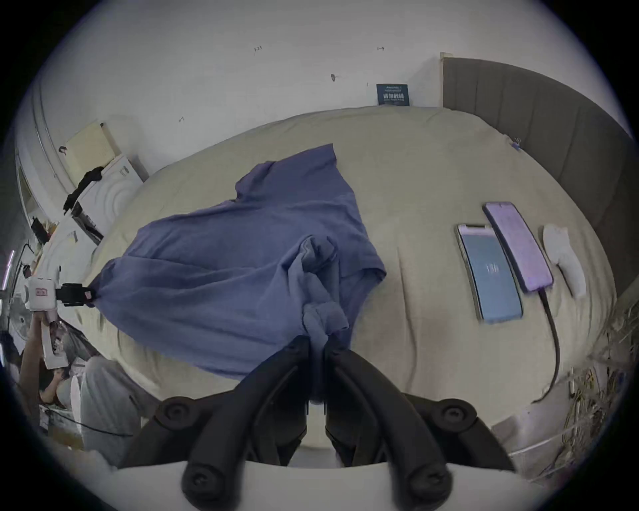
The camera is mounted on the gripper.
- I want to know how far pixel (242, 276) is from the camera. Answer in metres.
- Estimated at 0.214 m.
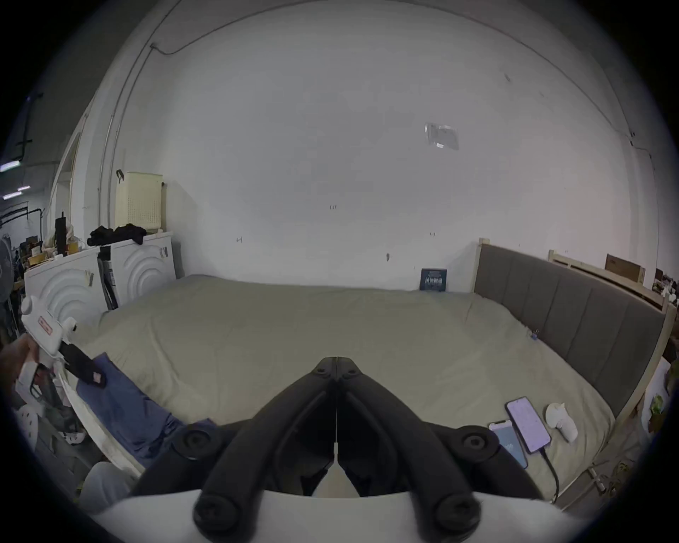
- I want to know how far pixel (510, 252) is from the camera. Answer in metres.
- Estimated at 0.756 m.
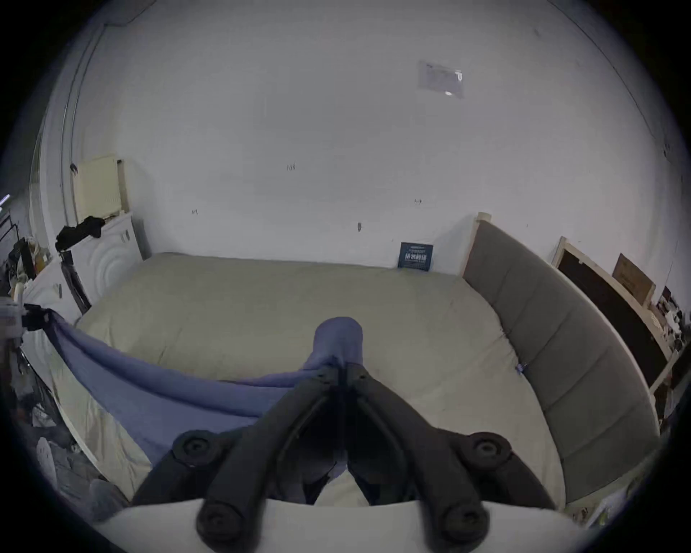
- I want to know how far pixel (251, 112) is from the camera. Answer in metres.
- Estimated at 0.707 m.
